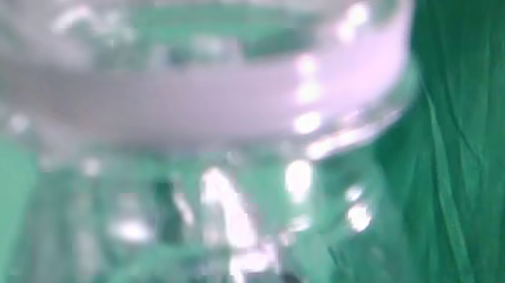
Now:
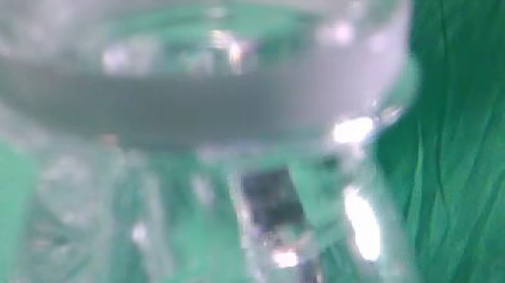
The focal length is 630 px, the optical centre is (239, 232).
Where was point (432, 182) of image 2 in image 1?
[451, 132]
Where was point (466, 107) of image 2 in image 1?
[464, 47]
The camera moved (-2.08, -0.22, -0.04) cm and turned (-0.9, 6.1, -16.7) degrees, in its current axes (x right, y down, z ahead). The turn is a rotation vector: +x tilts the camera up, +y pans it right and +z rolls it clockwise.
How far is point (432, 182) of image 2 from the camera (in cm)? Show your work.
In image 1: (451, 132)
Lens distortion: small
Without the rotation = (451, 132) rotated by (0.9, -6.1, 16.7) degrees = (400, 179)
Parallax in x = 400 - 432 = -32 px
Pixels from centre = 400 - 239 = 161 px
Depth = (focal length * move right - pixels from centre * move ahead) / parallax = (630 * (-2.08) - 161 * (-0.04)) / (-32) = (-1310.4 - (-6.44)) / (-32) = -1303.96 / (-32) = 40.7 cm
